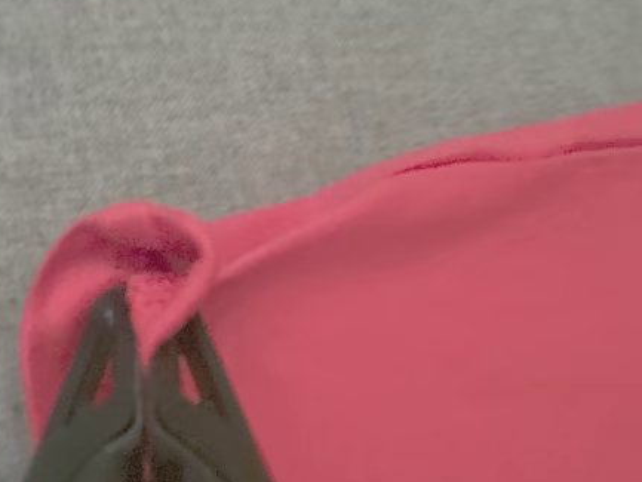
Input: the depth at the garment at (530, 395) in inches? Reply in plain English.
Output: Approximately 5.6 in.
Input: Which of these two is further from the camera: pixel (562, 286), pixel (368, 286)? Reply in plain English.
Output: Pixel (562, 286).
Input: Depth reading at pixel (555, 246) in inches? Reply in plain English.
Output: Approximately 6.2 in.
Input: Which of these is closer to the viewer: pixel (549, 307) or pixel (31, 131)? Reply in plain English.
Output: That would be pixel (31, 131).
